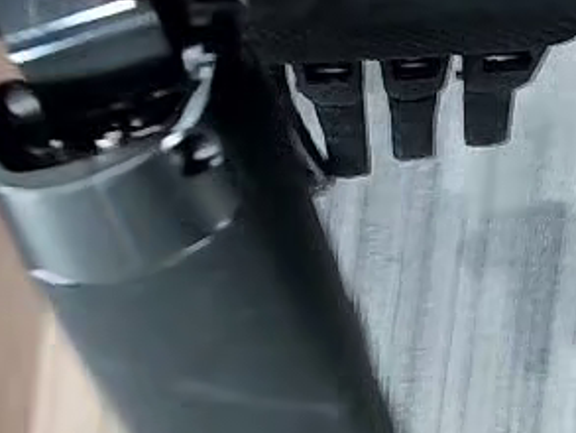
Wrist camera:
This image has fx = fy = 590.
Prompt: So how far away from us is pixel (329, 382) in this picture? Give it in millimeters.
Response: 72 millimeters

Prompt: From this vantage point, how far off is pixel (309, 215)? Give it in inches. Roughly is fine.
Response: 3 inches

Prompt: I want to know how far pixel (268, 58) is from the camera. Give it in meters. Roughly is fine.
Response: 0.08 meters

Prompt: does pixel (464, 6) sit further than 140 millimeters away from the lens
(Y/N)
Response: N

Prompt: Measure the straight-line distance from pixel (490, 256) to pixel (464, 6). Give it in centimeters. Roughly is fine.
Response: 57 centimeters

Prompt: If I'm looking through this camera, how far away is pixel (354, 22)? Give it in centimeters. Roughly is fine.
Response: 7 centimeters

